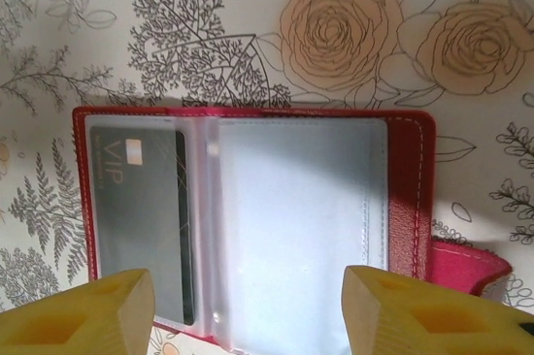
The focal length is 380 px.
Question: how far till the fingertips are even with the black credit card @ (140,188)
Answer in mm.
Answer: Close to 79 mm.

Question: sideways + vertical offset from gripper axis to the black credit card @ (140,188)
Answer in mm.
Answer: Go 48 mm left and 22 mm down.

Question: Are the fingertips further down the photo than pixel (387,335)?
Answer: No.

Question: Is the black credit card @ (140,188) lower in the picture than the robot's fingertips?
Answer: No.

